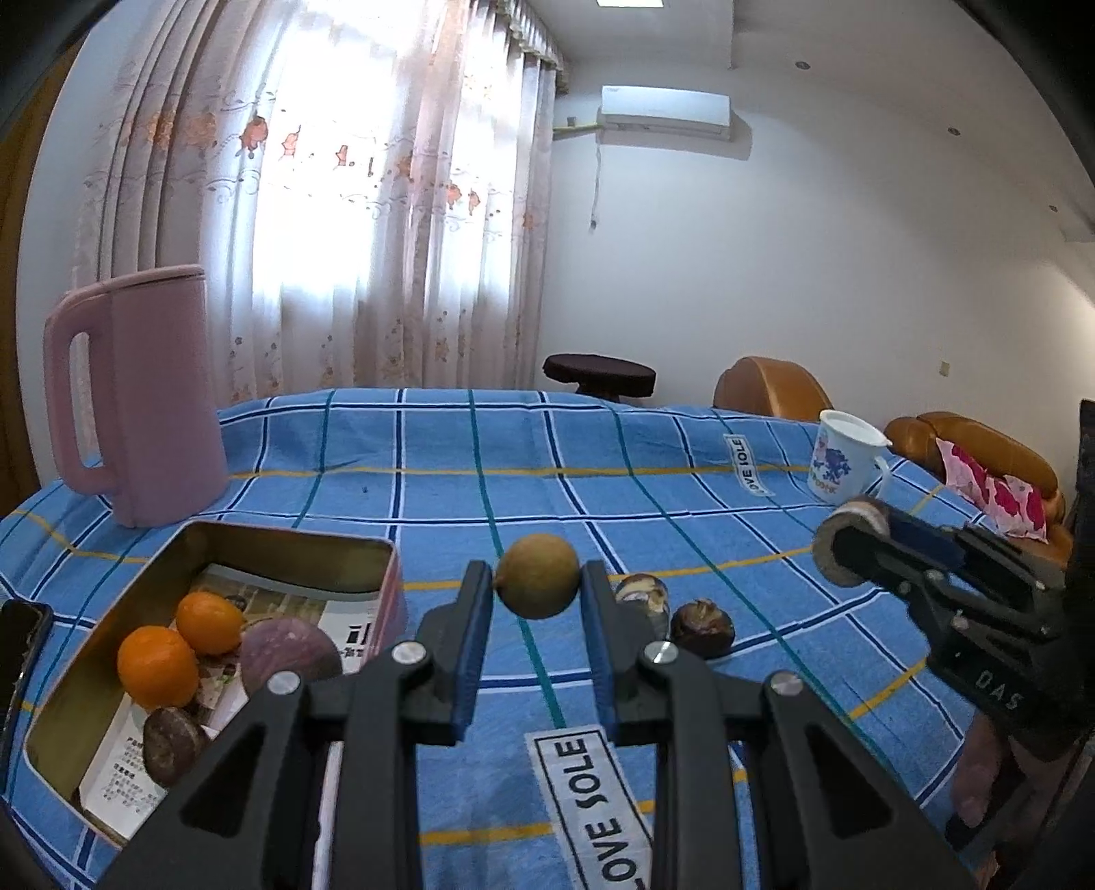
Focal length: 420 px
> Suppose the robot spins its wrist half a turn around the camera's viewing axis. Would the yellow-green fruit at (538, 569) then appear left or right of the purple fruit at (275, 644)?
left
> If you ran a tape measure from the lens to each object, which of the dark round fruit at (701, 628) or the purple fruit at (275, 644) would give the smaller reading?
the purple fruit
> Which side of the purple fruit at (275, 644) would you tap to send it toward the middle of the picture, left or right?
left
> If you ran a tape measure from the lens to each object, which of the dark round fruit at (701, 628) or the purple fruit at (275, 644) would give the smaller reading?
the purple fruit
